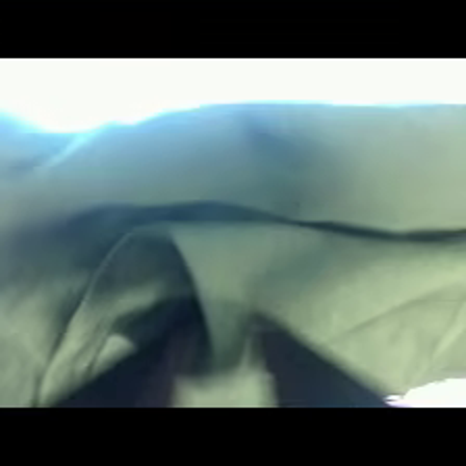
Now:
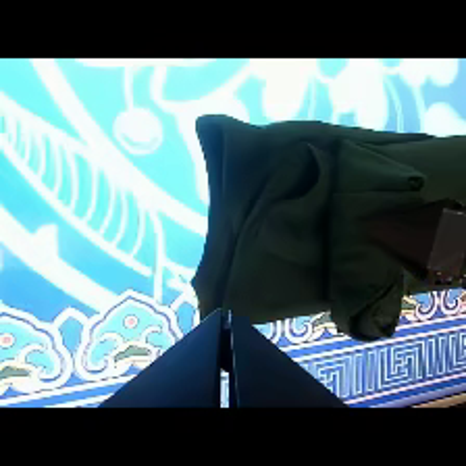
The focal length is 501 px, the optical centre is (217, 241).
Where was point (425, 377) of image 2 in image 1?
out of view
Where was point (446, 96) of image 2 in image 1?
out of view
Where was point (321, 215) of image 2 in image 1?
out of view
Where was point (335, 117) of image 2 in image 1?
out of view
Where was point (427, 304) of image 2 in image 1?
out of view
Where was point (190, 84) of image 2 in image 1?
out of view
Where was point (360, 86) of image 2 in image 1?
out of view
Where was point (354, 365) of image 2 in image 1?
out of view
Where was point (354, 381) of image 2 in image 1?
out of view
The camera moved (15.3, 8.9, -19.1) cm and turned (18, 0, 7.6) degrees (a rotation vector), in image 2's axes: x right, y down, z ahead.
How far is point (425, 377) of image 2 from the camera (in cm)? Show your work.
Match in image 1: out of view, so can't triangulate
Depth by eye ~ 59.8 cm
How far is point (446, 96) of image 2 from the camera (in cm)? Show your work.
Match in image 1: out of view, so can't triangulate
Depth by eye ~ 52.4 cm
